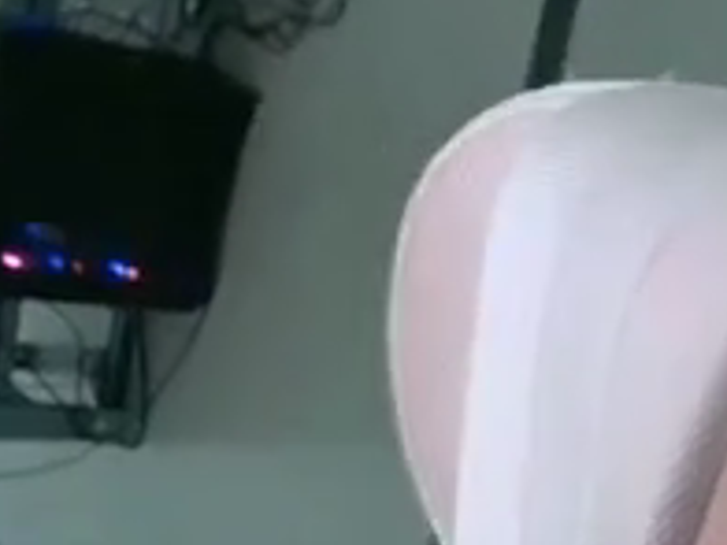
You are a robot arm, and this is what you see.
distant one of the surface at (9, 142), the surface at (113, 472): The surface at (113, 472)
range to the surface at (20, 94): 2.2 m
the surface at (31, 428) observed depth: 2.6 m
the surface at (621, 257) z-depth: 0.1 m
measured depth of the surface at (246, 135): 2.3 m
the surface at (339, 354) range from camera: 2.1 m
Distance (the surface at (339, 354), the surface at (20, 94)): 0.7 m
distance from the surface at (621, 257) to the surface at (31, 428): 2.6 m
